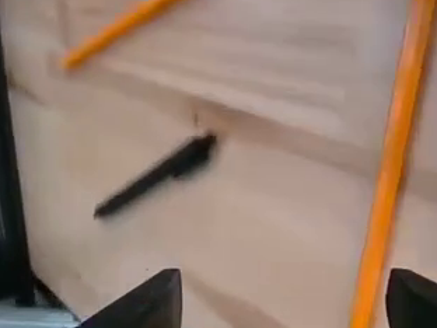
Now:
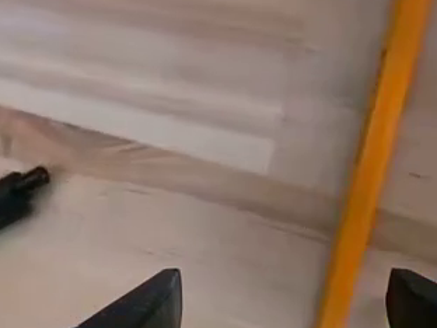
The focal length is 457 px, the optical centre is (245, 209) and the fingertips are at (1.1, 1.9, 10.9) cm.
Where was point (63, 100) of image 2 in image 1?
[225, 91]
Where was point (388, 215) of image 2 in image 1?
[412, 168]
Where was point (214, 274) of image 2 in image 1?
[308, 206]
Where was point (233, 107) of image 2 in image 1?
[318, 92]
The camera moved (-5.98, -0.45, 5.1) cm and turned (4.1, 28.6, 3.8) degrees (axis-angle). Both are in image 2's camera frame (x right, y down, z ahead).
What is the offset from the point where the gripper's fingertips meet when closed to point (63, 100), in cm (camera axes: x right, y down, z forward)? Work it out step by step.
In image 1: (225, 91)
Lens distortion: small
Without the rotation = (225, 91) rotated by (-4.1, -28.6, -3.8) degrees = (-37, 119)
Parallax in x = -37 - 63 = -100 px
Pixels from centre = -37 - 245 = -282 px
Depth = (focal length * move right - pixels from centre * move ahead) / parallax = (457 * (-5.98) - (-282) * 5.1) / (-100) = (-2732.86 - (-1438.2)) / (-100) = -1294.66 / (-100) = 12.9 cm
Right of the camera = (x - centre x) * depth / focal length = (63 - 245) * 12.9 / 457 = -5.1 cm
Down from the camera = (y - centre y) * depth / focal length = (100 - 209) * 12.9 / 457 = -3.1 cm
Offset = (right, down, depth) - fingertips = (-5.1, -3.1, 12.9) - (1.1, 1.9, 10.9) = (-6.2, -5.0, 2.0) cm
Between the fingers? no
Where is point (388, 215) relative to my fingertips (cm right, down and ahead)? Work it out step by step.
In image 1: (412, 168)
Lens distortion: small
Without the rotation = (412, 168) rotated by (-4.1, -28.6, -3.8) degrees = (175, 200)
Parallax in x = 175 - 388 = -213 px
Pixels from centre = 175 - 245 = -70 px
Depth = (focal length * move right - pixels from centre * move ahead) / parallax = (457 * (-5.98) - (-70) * 5.1) / (-213) = (-2732.86 - (-357)) / (-213) = -2375.86 / (-213) = 11.2 cm
Right of the camera = (x - centre x) * depth / focal length = (388 - 245) * 11.2 / 457 = 3.5 cm
Down from the camera = (y - centre y) * depth / focal length = (215 - 209) * 11.2 / 457 = 0.1 cm
Offset = (right, down, depth) - fingertips = (3.5, 0.1, 11.2) - (1.1, 1.9, 10.9) = (2.4, -1.8, 0.3) cm
Between the fingers? maybe
